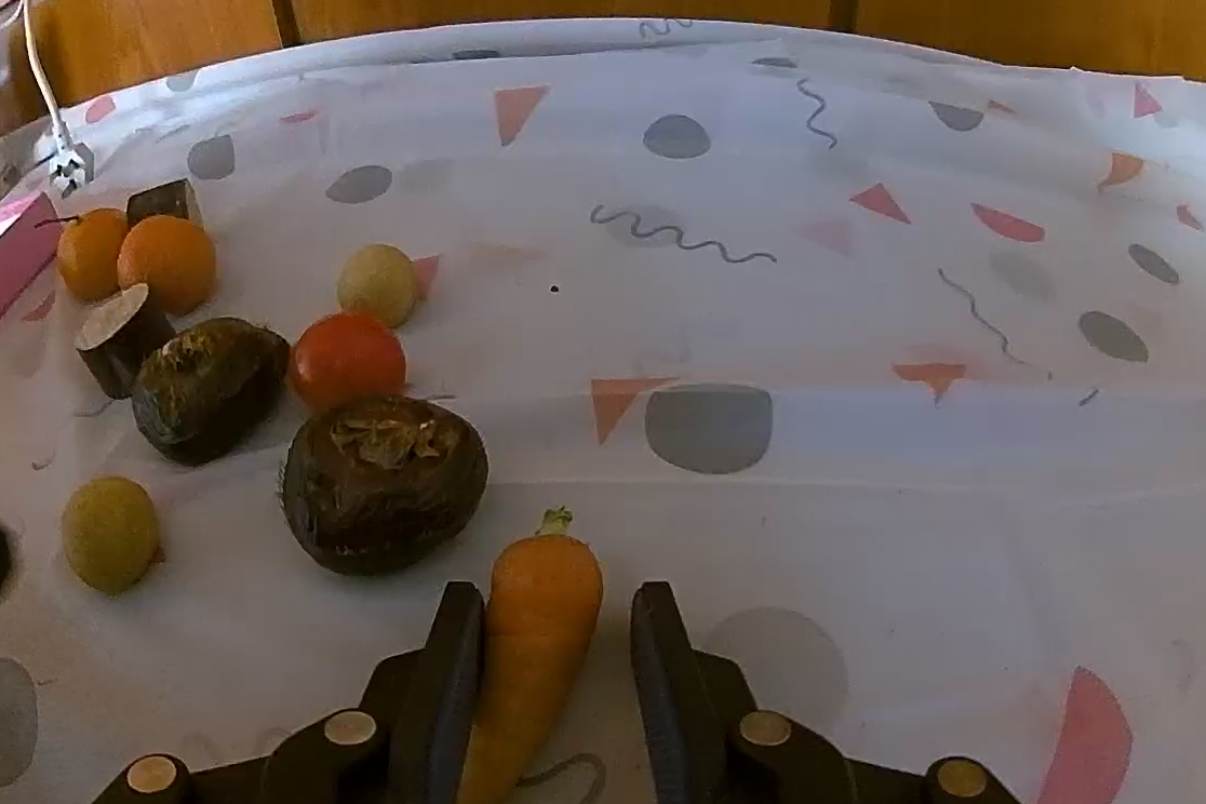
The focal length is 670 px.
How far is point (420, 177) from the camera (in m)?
0.27
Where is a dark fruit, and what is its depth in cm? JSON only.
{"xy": [385, 478], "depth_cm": 12.9}
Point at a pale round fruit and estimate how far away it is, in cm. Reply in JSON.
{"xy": [108, 521], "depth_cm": 12.8}
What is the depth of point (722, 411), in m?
0.16
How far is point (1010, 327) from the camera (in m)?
0.18
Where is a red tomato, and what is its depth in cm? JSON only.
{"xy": [348, 356], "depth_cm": 16.3}
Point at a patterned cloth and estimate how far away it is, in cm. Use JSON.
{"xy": [973, 418], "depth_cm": 15.0}
